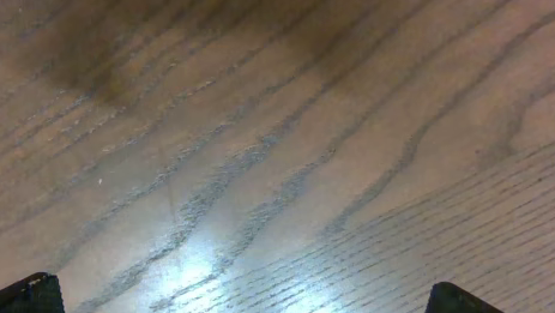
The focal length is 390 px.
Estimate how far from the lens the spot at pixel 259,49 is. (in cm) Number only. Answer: 13.9
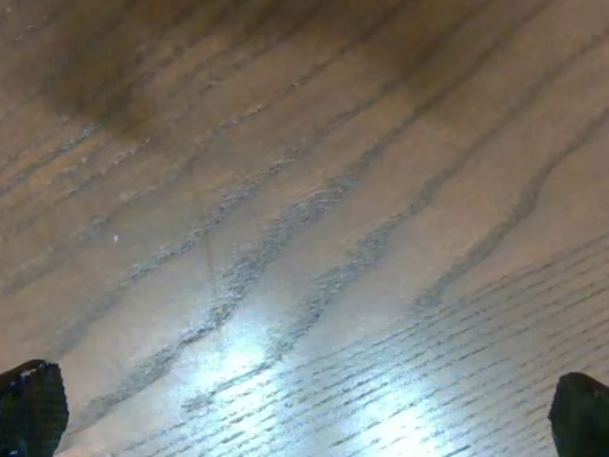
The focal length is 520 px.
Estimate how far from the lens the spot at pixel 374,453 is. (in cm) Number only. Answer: 17.2
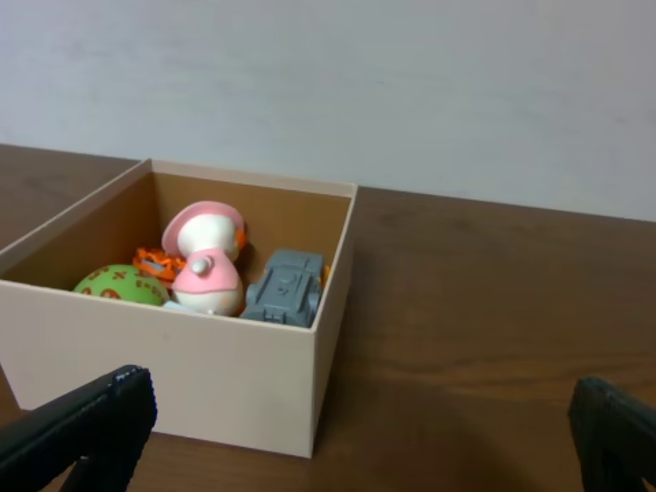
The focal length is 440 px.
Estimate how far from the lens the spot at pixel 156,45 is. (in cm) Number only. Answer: 55.9
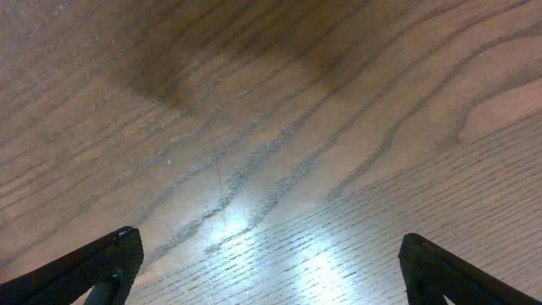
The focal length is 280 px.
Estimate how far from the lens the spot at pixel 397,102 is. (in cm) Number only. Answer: 14.3
